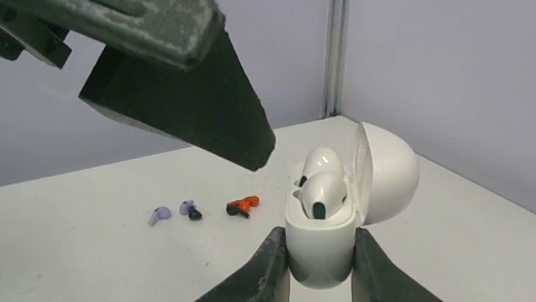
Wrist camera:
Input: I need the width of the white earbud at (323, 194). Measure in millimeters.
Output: Around 13 millimeters across.
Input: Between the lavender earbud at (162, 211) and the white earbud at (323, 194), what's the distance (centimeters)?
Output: Best guess: 46.6 centimeters.
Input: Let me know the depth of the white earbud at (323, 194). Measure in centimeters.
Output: 12.0 centimeters.
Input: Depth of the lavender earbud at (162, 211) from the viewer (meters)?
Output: Depth: 0.538 meters.
